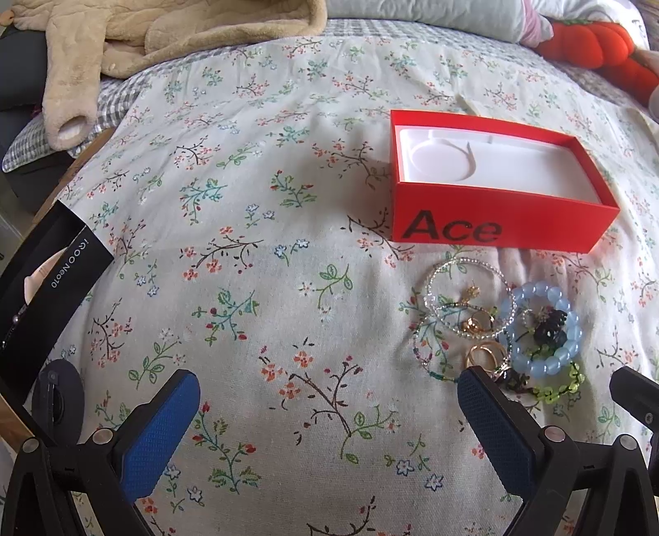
Is the spot at 408,443 nearer than 0.07 meters to the camera or not?
A: Yes
B: No
-> B
Need depth of the spot at 82,324 from the camera.
A: 0.29 meters
B: 0.20 meters
-> B
How far does the spot at 482,260 lie from the point of view of this shot?
A: 0.20 meters
B: 0.53 meters
C: 0.33 meters
D: 0.12 meters
-> A
Please verify whether the lens is less than 0.092 meters from the spot at 430,435.
A: No
B: Yes
-> A
